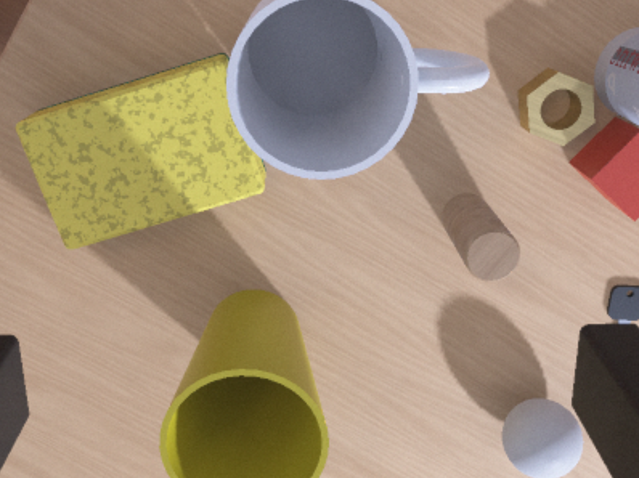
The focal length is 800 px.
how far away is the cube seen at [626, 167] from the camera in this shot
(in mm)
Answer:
386 mm
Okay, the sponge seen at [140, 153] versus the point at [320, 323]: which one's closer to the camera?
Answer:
the sponge seen at [140, 153]
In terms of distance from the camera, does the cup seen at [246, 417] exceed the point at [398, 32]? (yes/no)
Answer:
yes
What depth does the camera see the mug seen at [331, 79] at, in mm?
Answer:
394 mm
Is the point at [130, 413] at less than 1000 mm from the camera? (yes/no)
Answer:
yes
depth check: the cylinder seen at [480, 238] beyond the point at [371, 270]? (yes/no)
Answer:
no
